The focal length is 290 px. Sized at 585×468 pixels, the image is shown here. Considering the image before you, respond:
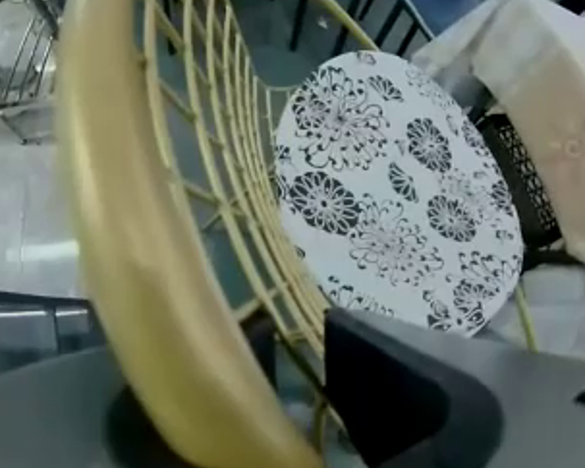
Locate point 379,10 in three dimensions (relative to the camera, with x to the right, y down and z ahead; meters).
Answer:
(0.460, -1.147, 1.190)

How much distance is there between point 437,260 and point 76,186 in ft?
1.053

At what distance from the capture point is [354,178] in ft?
0.917

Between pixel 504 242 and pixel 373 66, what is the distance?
0.276 meters

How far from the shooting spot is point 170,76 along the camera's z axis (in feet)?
2.609

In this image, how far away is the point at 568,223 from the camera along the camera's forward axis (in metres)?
0.326

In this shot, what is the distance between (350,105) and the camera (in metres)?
0.285

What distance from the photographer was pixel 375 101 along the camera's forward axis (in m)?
0.296

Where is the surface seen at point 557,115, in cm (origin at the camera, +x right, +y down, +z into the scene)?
(35.8, -14.1, 28.4)

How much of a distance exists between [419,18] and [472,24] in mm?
367

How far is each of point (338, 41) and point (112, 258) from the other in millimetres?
1069

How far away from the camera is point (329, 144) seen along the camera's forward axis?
10.74 inches

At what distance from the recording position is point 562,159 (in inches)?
11.86

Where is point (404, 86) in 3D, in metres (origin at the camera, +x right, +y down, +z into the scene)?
(0.140, -0.179, 0.313)

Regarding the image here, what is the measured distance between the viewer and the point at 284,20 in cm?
98.2

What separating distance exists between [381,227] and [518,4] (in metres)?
0.387

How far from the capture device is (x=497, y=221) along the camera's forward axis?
332 millimetres

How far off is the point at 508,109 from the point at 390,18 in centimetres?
63.1
